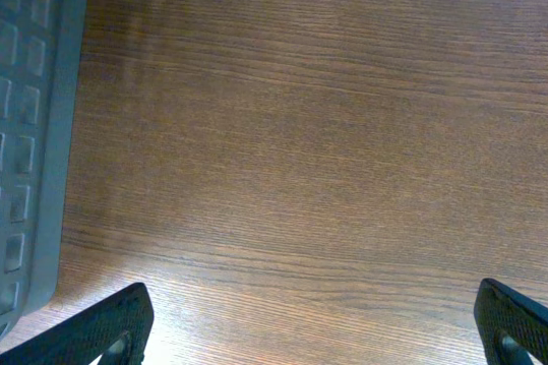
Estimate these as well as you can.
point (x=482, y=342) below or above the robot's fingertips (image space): Below.
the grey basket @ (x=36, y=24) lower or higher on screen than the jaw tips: Higher.
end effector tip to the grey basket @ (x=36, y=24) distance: 294 mm.
